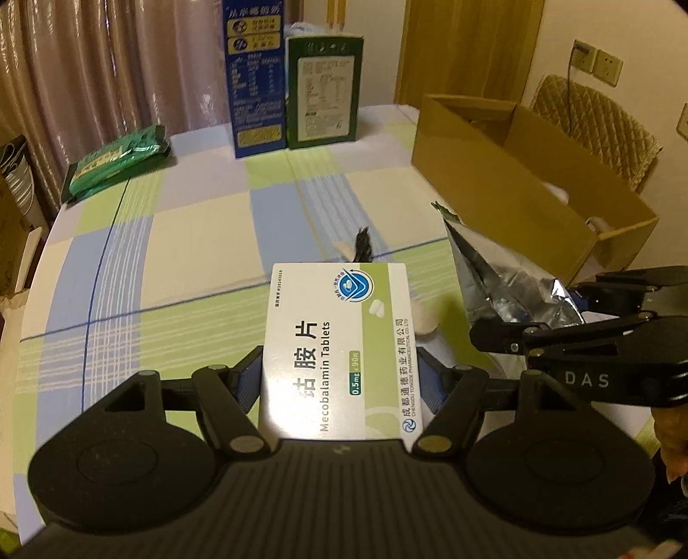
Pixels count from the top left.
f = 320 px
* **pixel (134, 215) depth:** 39.6 cm.
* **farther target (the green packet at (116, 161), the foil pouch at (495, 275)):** The green packet.
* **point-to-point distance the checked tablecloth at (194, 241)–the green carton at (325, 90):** 31.6 cm.
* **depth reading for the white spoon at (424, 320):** 29.8 cm.
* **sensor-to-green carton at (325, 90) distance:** 46.1 cm.
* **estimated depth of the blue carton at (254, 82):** 41.3 cm.
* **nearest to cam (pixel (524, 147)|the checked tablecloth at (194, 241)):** The checked tablecloth at (194, 241).
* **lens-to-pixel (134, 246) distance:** 35.7 cm.
